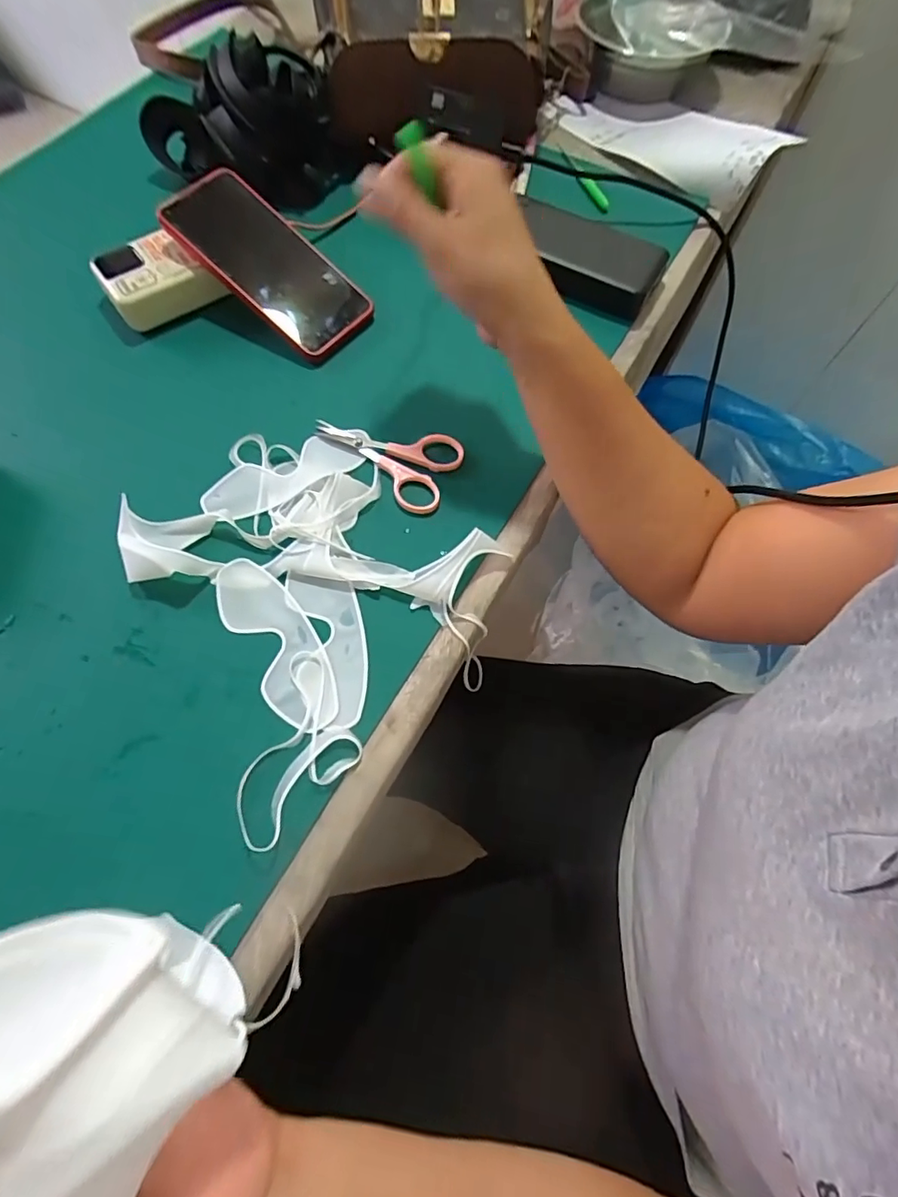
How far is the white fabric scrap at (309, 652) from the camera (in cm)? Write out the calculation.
Endpoints: (123, 494), (278, 841)
Physical size ≈ 24.8 cm
Apparent size = √((278 - 123)² + (841 - 494)²) = 380 px
Focal length ≈ 540 px
Depth = focal length × physical size / apparent size = 540 × 24.8 / 380 = 35.2 cm
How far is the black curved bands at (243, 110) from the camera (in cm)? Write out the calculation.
Endpoints: (139, 120), (329, 120)
Physical size ≈ 17.2 cm
Apparent size = 329 - 139 = 190 px
Depth = focal length × physical size / apparent size = 540 × 17.2 / 190 = 48.9 cm
